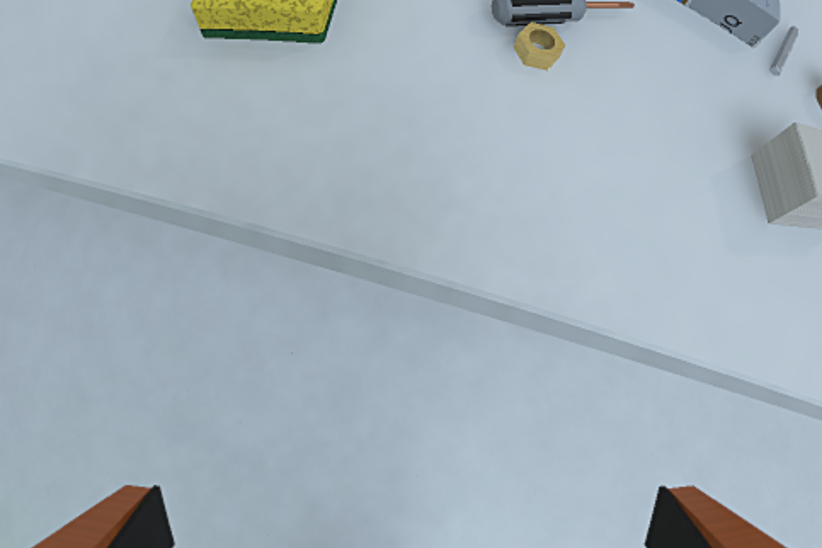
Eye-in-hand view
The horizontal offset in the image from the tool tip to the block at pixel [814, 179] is 0.17 metres right.
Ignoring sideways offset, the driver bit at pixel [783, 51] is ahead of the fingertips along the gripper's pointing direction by 0.18 metres.
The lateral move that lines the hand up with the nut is 0.06 metres right.
